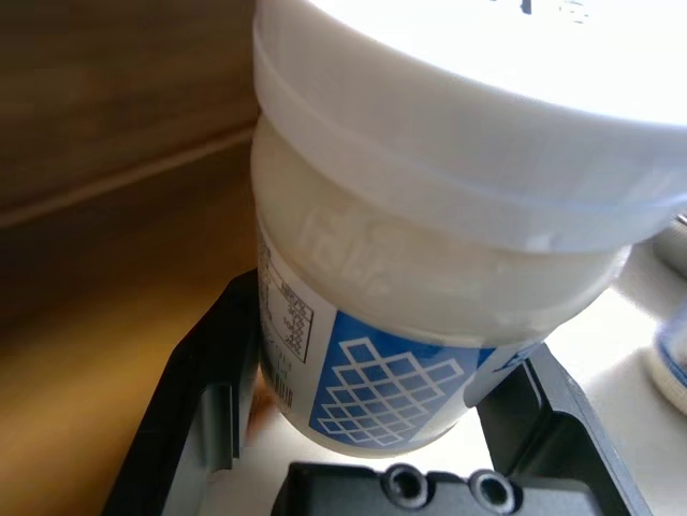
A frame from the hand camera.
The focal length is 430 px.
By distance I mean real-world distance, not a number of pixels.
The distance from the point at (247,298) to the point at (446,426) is 44 millimetres.
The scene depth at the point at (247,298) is 81 millimetres.
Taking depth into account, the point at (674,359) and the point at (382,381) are 190 millimetres apart.
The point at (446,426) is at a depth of 78 millimetres.
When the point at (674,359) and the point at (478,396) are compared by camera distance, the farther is the point at (674,359).
